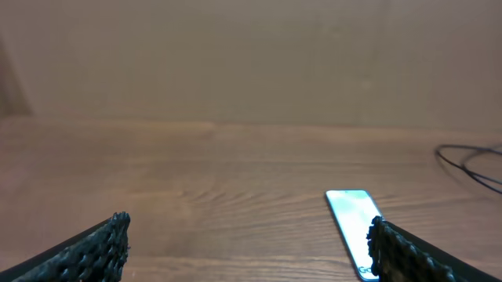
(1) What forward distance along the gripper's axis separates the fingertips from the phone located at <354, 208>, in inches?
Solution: Roughly 9.7 inches
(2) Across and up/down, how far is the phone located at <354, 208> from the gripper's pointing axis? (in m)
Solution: Right by 0.165 metres and down by 0.203 metres
